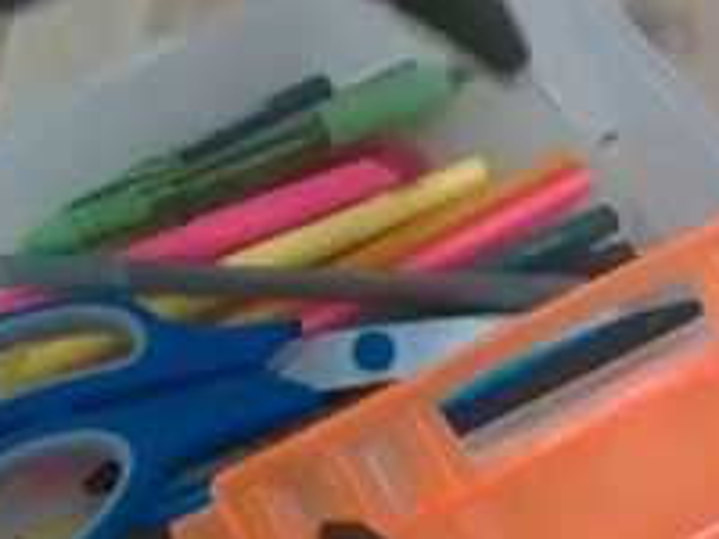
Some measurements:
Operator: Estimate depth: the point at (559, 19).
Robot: 35.0 centimetres
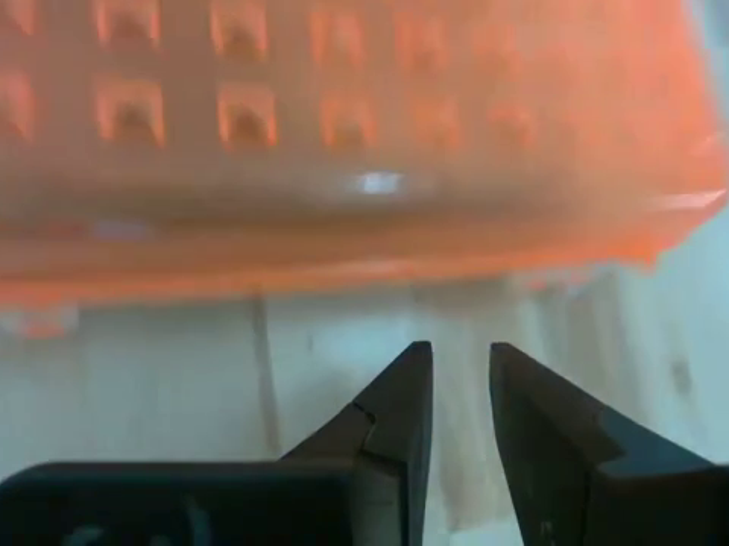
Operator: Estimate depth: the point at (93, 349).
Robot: 13.1 centimetres
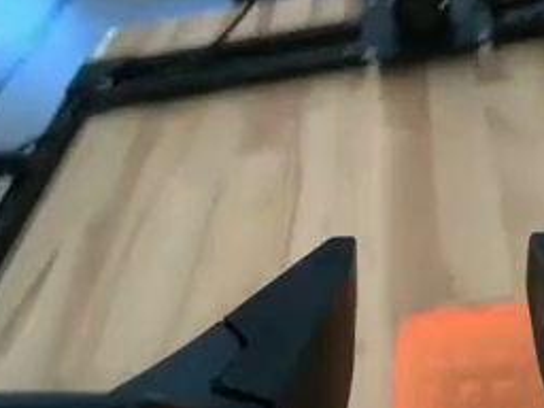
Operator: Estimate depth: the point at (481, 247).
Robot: 46.1 centimetres
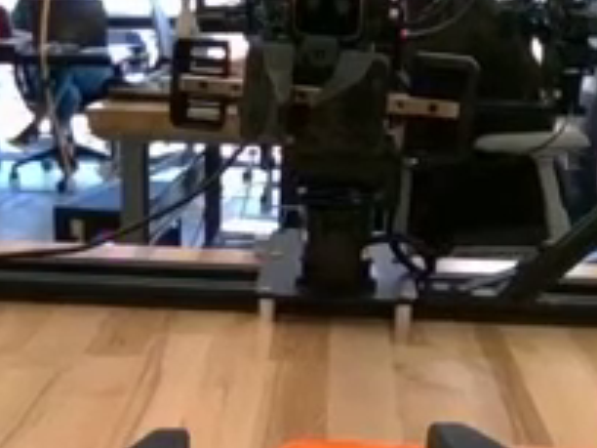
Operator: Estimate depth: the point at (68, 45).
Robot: 362.9 centimetres
